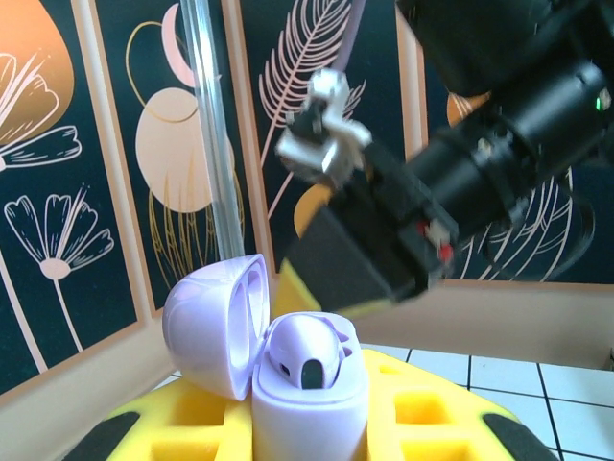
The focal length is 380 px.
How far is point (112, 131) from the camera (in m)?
0.629
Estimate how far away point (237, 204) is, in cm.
87.1
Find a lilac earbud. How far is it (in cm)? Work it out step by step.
Location: (305, 351)
Opposite edges: (269, 351), (342, 351)
Span in the image = 342 - 269 = 73 px
Physical span ~ 1.4 cm
Distance = focal length * physical span / span in the image = 380 * 1.4 / 73 = 7.3 cm
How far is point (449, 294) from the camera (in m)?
0.717
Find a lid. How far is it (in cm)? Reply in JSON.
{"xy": [216, 309], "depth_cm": 6.7}
